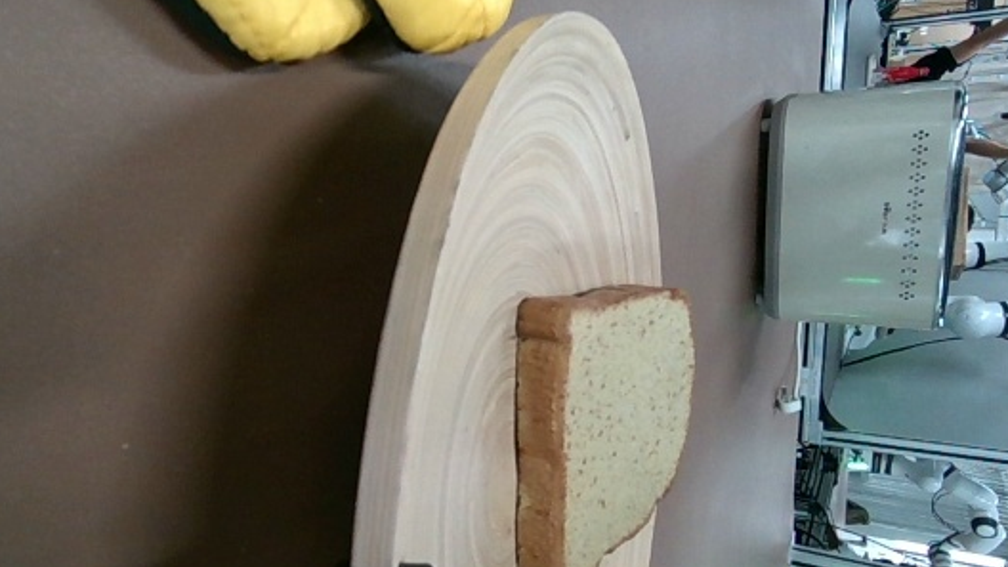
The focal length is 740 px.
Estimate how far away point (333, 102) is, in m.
0.191
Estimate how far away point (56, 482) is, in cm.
13.5
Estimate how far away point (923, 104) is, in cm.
70.3
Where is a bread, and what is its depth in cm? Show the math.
Position in the image: (602, 356)
Edges: (605, 289), (605, 554)
Apparent size = 554 - 289 = 265 px
Real size: about 10.4 cm
Distance = focal length * real size / apparent size = 740 * 10.4 / 265 = 29.0 cm
